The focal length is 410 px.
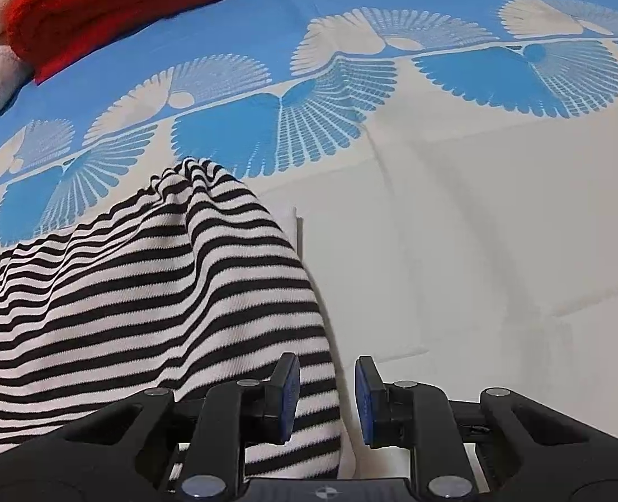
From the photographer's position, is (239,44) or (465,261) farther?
(239,44)

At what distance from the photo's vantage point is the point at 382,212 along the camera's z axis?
30.3 centimetres

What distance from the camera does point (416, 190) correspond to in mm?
308

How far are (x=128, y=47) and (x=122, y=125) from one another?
32.1cm

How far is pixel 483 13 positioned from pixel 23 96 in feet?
3.00

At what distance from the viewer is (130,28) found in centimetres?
74.0

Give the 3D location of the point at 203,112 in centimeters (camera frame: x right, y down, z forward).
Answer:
(-12.3, -16.1, 45.9)

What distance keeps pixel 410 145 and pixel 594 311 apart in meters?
0.20

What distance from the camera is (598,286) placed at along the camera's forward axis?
0.23 meters

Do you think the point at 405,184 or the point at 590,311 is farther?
the point at 405,184

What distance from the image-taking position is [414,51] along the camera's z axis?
43.9 centimetres

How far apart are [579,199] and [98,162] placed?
0.50m

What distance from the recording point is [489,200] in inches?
11.38

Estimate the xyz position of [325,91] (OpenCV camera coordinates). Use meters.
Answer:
(0.016, -0.167, 0.419)

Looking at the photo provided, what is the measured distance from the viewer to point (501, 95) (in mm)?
361

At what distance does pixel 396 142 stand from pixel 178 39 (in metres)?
0.51

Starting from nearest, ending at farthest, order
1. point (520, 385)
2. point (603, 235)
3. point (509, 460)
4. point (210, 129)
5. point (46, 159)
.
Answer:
point (509, 460) → point (520, 385) → point (603, 235) → point (210, 129) → point (46, 159)

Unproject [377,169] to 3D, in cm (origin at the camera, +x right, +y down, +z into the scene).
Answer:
(5.5, -6.6, 33.1)

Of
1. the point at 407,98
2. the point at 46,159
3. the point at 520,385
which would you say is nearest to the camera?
the point at 520,385

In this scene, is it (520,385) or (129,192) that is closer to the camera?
(520,385)

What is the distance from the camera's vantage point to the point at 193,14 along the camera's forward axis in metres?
0.71

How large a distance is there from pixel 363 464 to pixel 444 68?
392 millimetres

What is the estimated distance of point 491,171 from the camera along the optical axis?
1.002 feet
